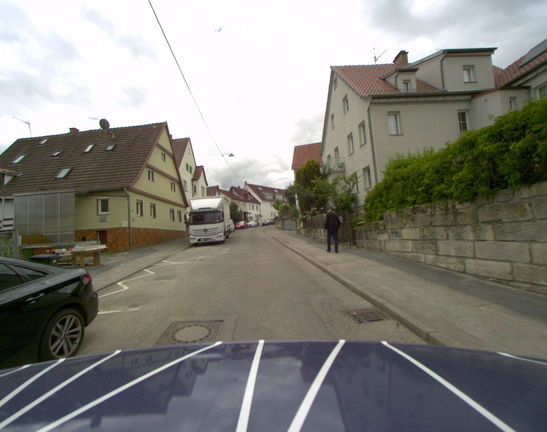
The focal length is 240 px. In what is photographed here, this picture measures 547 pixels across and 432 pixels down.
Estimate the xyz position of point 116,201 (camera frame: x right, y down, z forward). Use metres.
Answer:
(-10.32, -0.90, 15.14)

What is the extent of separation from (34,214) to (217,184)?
1254 inches

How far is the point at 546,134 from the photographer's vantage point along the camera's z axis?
331 centimetres

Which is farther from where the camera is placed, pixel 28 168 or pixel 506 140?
pixel 28 168

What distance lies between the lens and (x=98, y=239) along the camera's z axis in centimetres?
1523

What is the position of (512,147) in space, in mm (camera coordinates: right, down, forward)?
(3652, -1039, 3873)

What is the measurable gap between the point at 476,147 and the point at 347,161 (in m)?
13.0

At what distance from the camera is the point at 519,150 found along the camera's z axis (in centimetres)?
372

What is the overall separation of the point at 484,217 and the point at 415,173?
1996 mm

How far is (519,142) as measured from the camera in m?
3.74

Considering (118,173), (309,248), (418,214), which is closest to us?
(418,214)

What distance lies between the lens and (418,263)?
6.14 metres

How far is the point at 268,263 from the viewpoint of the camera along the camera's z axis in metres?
9.15

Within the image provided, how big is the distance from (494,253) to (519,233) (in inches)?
20.7

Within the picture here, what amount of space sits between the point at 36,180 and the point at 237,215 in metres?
31.3

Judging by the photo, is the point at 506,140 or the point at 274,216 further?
the point at 274,216

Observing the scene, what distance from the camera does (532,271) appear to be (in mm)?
3693

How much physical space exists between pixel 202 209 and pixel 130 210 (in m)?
4.66

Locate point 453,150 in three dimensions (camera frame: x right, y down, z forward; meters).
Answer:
(3.65, -1.33, 5.09)

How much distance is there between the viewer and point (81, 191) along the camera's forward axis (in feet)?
49.5

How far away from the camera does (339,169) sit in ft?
58.0

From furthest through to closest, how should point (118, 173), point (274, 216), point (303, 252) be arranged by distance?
point (274, 216), point (118, 173), point (303, 252)

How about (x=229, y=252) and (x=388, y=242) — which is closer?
(x=388, y=242)
